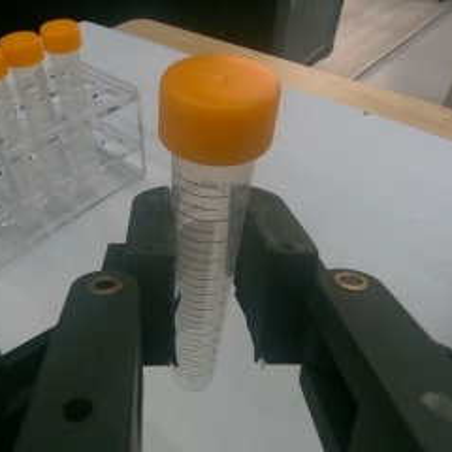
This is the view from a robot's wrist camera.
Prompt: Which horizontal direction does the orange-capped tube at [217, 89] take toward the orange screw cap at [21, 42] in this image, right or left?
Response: Left

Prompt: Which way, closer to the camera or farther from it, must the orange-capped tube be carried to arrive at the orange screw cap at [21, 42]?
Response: Farther

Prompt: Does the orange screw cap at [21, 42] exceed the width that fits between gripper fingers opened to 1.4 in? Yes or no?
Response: No

